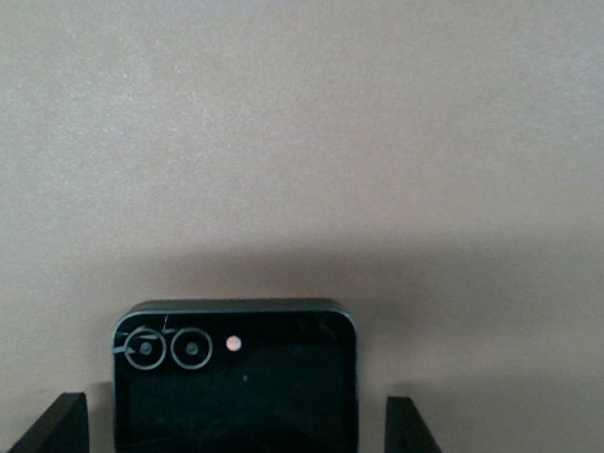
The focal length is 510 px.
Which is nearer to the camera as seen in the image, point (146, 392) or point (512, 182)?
point (146, 392)

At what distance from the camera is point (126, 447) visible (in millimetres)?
146

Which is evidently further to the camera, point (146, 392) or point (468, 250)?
point (468, 250)

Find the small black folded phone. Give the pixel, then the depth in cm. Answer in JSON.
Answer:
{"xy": [232, 426], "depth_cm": 14.9}

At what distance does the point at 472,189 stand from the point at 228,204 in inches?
3.07

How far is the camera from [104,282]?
0.156 metres

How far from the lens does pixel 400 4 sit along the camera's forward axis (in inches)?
6.33

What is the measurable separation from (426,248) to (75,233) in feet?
0.364

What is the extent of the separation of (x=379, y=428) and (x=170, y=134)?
0.116 metres

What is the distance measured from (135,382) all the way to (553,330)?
133 millimetres

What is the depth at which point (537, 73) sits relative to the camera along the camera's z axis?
6.52 inches

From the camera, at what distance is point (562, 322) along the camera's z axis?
17.0 centimetres

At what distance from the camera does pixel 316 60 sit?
0.159 metres

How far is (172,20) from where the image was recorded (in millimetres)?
155

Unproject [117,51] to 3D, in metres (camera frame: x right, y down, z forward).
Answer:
(-0.057, -0.054, 0.154)

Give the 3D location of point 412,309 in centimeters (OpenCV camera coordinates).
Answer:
(3.5, 2.7, 16.5)

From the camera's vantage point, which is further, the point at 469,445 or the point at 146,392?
the point at 469,445

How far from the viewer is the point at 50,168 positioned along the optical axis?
153mm
